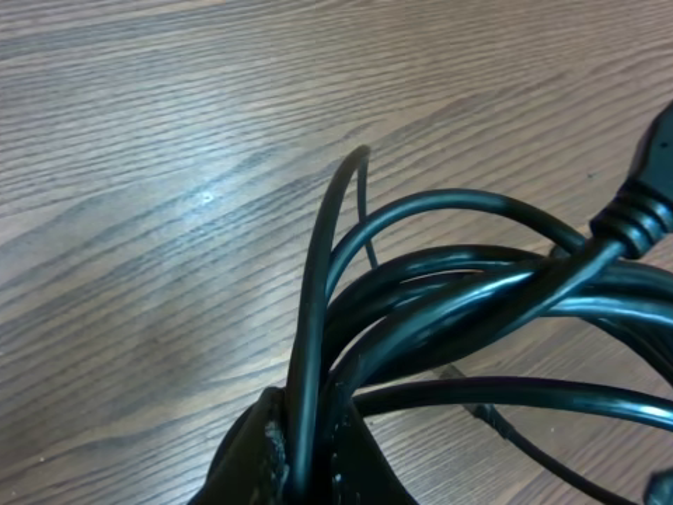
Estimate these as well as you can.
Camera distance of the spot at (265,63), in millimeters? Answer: 285 millimeters
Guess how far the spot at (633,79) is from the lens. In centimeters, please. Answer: 41.0 centimeters
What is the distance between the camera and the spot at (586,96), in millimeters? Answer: 387 millimeters
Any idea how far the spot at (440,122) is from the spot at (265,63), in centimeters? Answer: 13.1 centimeters
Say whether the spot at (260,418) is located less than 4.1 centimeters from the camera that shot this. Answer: no
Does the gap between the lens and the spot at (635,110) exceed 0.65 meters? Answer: no
